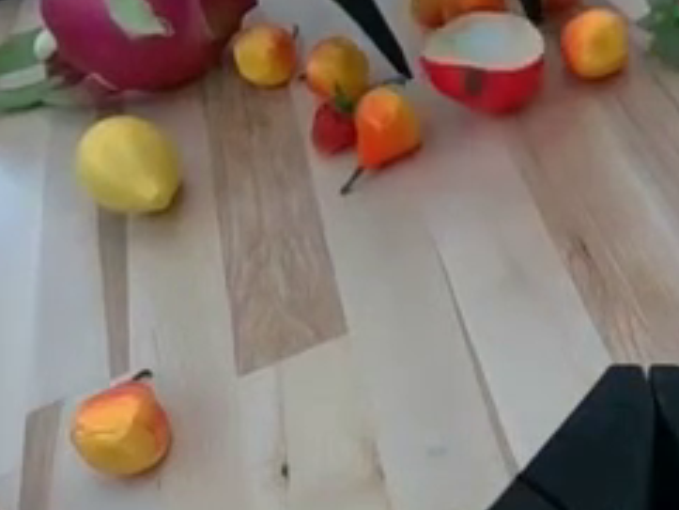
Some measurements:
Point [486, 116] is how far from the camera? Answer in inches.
16.6 in

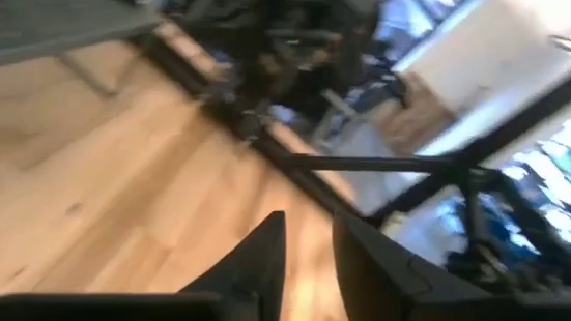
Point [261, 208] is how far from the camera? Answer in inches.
21.0 in

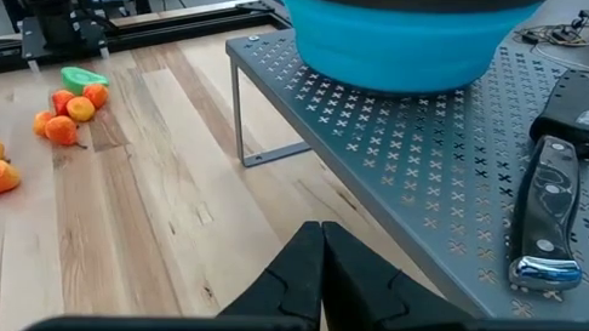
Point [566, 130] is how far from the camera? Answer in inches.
8.2 in

